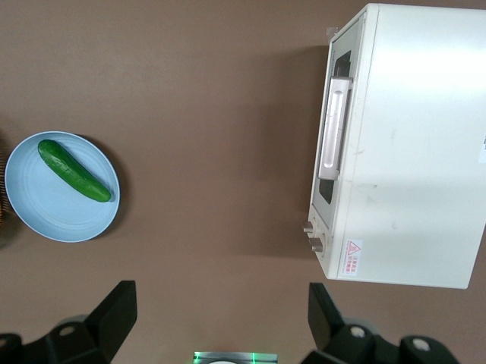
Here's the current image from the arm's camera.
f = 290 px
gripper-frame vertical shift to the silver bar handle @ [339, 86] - up: 146 mm
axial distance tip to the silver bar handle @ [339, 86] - 235 mm
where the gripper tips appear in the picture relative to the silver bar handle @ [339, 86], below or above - below
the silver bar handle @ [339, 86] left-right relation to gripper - right
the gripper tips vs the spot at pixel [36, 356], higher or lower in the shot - higher
